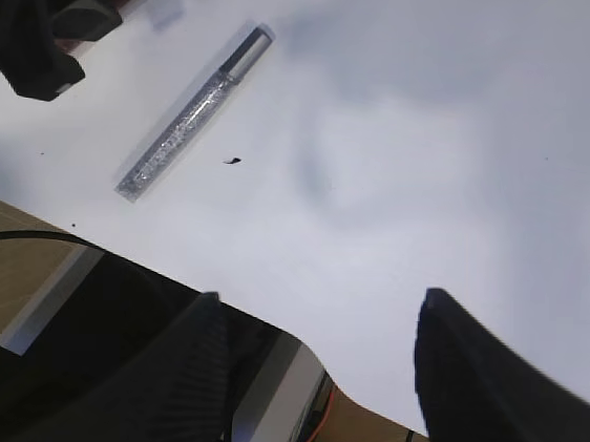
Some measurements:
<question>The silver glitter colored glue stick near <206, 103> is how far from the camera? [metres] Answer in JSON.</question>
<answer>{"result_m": 0.294}</answer>
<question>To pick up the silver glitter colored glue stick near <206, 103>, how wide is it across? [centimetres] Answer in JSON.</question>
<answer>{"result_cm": 1.5}</answer>
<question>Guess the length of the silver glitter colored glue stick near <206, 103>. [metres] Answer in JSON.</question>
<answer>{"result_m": 0.128}</answer>
